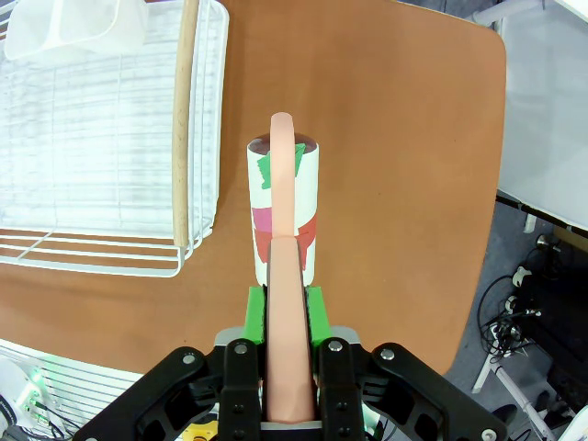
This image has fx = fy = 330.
1. Given pixel (157, 132) and pixel (510, 367), return the one closer to the camera.
Pixel (157, 132)
2. Which is closer to the camera if you compare pixel (365, 220) and pixel (200, 29)?
Pixel (200, 29)
3. Range to pixel (154, 81)? A rough figure will do.
38 cm
4. Depth to pixel (168, 90), please. A rough figure will do.
38 cm
5. Could you estimate how far pixel (323, 176) is from the camera? A rough figure will do.
43 cm
6. In the actual world, pixel (154, 81) is how far from pixel (510, 367)? A rough figure will do.
220 cm
